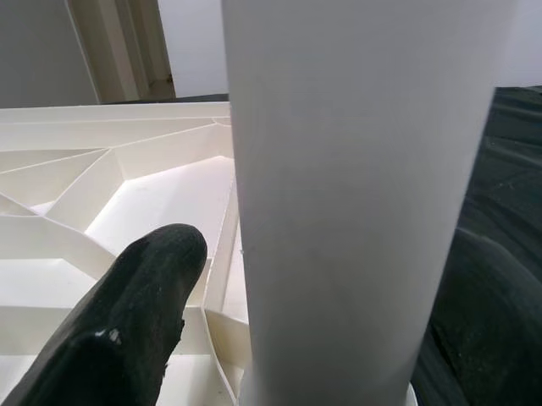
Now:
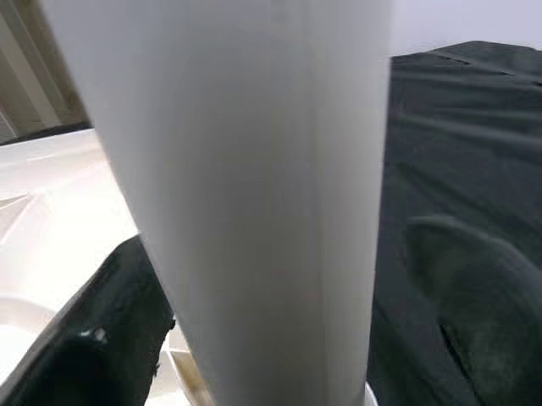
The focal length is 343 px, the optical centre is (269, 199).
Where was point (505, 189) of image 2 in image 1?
out of view
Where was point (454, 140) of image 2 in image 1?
out of view
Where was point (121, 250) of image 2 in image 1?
on the gripper
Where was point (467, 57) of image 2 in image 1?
out of view
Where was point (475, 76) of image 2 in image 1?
out of view
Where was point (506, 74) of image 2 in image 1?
out of view
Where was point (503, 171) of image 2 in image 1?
out of view
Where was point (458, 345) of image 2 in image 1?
on the gripper
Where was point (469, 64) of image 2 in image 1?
out of view
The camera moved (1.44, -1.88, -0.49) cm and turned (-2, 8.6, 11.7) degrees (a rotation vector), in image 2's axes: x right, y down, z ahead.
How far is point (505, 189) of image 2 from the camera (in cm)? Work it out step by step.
Match in image 1: out of view, so can't triangulate
Estimated depth ≈ 21.4 cm
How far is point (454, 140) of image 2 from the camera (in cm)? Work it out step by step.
Match in image 1: out of view, so can't triangulate
Estimated depth ≈ 28.0 cm
